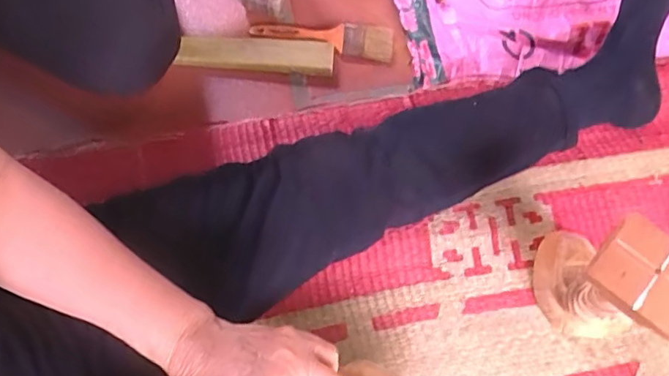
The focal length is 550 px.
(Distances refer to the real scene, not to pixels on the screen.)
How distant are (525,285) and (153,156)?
0.440m

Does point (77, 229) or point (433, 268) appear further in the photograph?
point (433, 268)

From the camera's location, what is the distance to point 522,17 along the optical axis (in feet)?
2.294

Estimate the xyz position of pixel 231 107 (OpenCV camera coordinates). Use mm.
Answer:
(-123, -95, 649)

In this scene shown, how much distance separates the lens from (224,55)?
657 millimetres

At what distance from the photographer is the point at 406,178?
20.73 inches

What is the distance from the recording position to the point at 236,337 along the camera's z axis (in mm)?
386

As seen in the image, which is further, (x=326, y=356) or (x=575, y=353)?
(x=575, y=353)

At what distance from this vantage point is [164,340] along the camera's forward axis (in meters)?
0.376

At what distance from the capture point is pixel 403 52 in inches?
26.98

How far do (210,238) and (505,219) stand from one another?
1.064ft

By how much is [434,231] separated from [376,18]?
0.287 meters

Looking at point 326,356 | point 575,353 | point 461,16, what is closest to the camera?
point 326,356

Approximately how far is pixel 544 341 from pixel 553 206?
0.149m

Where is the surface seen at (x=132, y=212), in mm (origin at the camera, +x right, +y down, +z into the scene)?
(-183, 22, 493)

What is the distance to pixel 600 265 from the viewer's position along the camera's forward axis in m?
0.427

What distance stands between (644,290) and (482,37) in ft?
1.249

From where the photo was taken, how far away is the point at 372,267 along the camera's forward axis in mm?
586

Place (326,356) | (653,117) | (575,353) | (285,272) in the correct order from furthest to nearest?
(653,117)
(575,353)
(285,272)
(326,356)

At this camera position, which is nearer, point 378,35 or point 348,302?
point 348,302

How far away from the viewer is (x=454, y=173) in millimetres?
551

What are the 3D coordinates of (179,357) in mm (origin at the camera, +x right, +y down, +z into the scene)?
(-105, 115, 369)

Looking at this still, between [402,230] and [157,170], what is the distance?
28.9 cm
